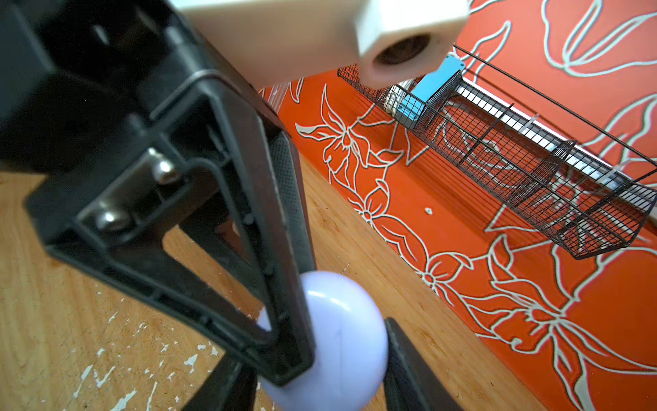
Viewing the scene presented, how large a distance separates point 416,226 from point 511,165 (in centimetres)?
24.6

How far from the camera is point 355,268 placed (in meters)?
0.506

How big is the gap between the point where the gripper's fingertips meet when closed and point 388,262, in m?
0.531

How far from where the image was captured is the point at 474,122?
517 mm

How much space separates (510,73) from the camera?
0.471 metres

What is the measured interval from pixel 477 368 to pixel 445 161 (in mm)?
426

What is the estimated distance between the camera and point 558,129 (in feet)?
1.451

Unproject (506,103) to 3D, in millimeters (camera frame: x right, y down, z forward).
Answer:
(383, -182, 472)

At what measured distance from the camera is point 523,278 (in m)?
0.516

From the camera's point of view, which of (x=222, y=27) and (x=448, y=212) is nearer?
(x=222, y=27)

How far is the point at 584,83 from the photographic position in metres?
0.416

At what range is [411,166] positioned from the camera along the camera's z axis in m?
0.623

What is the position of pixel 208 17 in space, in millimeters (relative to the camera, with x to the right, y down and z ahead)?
(-34, -51, 69)

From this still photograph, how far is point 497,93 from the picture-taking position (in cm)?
48.8

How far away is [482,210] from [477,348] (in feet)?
0.963

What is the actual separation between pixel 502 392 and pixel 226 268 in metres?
0.634

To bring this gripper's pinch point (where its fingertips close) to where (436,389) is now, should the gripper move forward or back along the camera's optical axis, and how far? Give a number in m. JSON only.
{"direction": "back", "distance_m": 0.034}

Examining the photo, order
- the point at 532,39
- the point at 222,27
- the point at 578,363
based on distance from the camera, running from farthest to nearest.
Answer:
the point at 578,363 → the point at 532,39 → the point at 222,27

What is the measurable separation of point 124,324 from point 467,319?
70.1 cm

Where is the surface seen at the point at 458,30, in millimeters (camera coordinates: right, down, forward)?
(41, -47, 69)

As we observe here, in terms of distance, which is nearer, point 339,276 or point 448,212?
point 339,276

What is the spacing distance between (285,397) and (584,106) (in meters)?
0.639

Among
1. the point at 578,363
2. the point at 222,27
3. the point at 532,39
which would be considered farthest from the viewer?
the point at 578,363

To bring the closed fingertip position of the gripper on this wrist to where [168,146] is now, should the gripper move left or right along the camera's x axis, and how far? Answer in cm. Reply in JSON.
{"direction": "left", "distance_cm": 3.7}

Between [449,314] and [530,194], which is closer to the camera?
[530,194]

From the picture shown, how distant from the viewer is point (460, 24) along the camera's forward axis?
67mm

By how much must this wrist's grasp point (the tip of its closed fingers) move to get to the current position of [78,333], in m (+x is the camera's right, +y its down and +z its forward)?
(-0.236, 0.074, 0.131)
